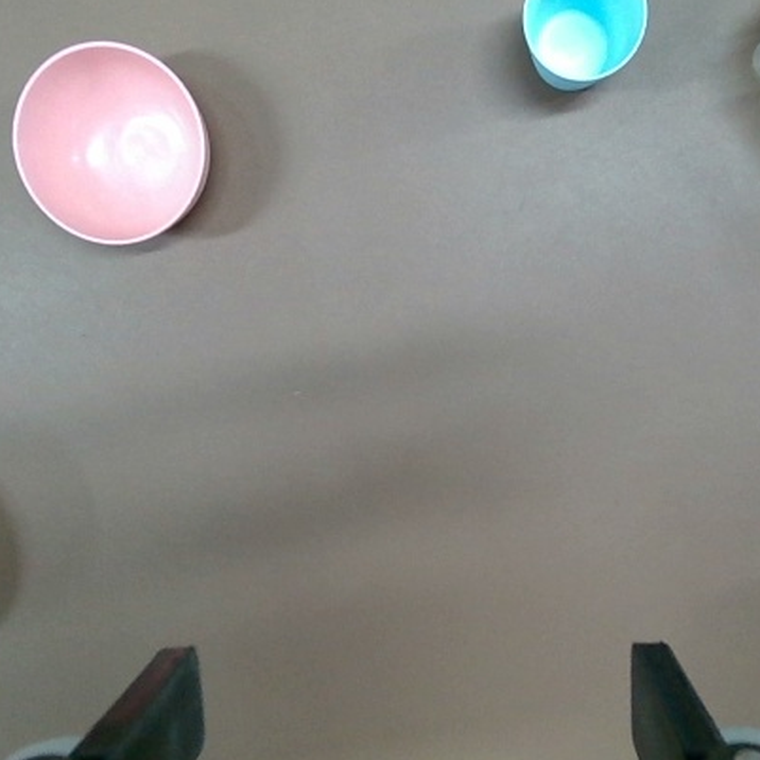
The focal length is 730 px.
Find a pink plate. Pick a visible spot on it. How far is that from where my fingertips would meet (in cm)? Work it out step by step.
Where the fingertips would meet: at (419, 655), depth ≈ 16.4 cm
Pink plate: at (112, 159), depth ≈ 54.7 cm
Forward = object depth − fingertip depth = 54.7 − 16.4 = 38.3 cm
Right of the fingertips ≈ -25.7 cm
Down from the fingertips ≈ -23.2 cm
Distance = √(forward² + right² + down²) = √(38.3² + (-25.7)² + (-23.2)²) = 51.6 cm
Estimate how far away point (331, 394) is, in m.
0.585
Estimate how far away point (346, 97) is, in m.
0.543
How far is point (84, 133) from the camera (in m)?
0.536
